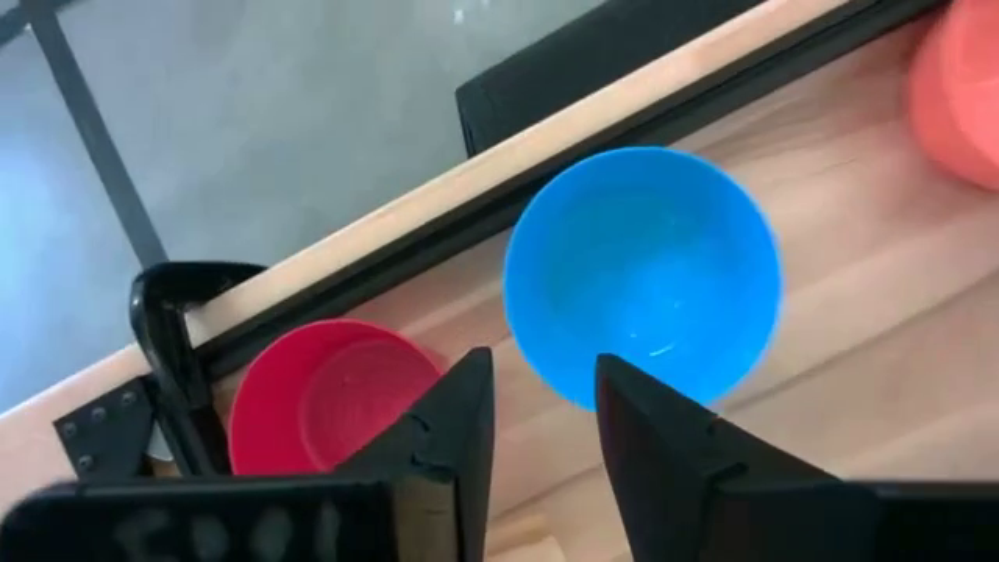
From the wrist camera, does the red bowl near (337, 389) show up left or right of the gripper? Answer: Left
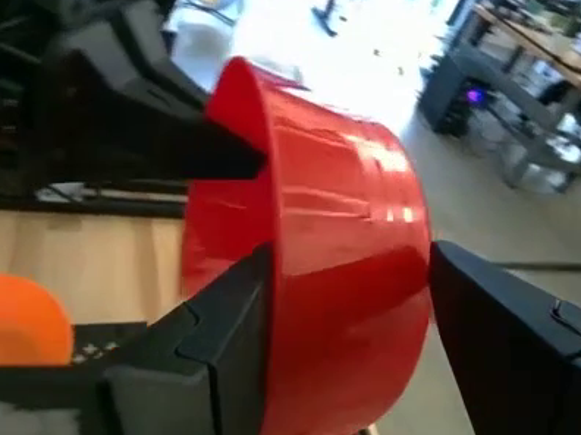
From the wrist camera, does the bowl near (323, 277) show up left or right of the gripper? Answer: Left
